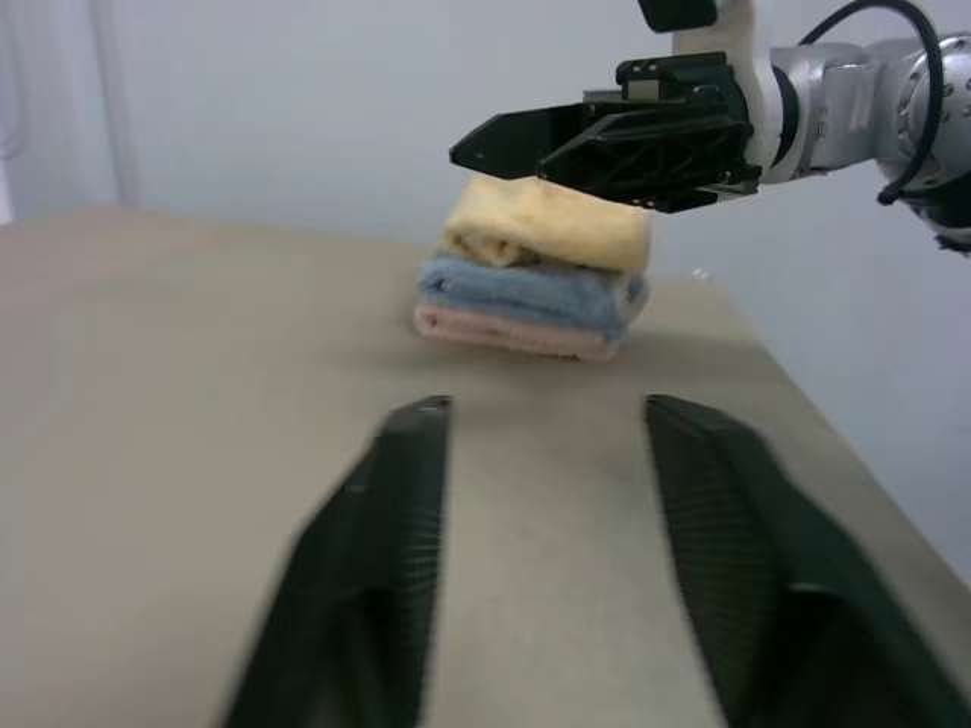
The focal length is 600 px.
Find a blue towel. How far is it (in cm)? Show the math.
Pixel: (601, 302)
Edges: (419, 278), (640, 309)
Size in pixels = √((640 - 419)² + (309 - 278)²) = 223 px
True size ≈ 15.4 cm
Distance = focal length × true size / size in pixels = 600 × 15.4 / 223 = 41.4 cm
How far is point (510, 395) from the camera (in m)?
0.37
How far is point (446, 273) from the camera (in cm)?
39.8
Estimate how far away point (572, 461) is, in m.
0.30
